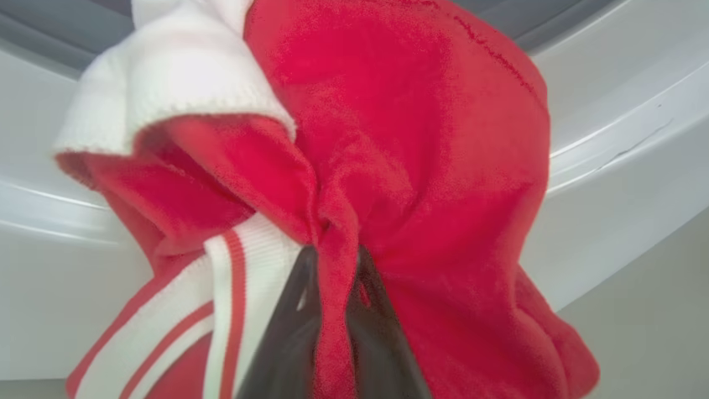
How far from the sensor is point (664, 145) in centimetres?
20.0

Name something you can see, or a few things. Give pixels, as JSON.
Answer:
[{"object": "cloth", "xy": [399, 105]}]

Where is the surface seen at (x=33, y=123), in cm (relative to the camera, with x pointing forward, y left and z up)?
(15.2, 12.7, 3.0)

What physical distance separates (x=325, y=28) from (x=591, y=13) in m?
0.109

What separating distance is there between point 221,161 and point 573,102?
17.2 centimetres

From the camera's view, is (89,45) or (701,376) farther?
(701,376)

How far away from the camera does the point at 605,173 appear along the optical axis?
0.209m

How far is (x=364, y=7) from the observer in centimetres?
12.1

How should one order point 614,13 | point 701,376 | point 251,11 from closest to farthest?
point 251,11 → point 614,13 → point 701,376

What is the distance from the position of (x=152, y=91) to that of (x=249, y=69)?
2.1 cm

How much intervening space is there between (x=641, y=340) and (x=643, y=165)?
50.0 cm

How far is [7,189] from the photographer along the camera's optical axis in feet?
0.549

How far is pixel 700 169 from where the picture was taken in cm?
22.2

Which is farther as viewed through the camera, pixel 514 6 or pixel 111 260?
pixel 111 260

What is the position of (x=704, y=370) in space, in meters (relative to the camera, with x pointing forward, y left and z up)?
(0.575, -0.500, -0.244)

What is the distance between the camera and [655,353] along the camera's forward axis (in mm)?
571

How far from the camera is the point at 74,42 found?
135 millimetres

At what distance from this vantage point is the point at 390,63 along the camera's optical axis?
116mm
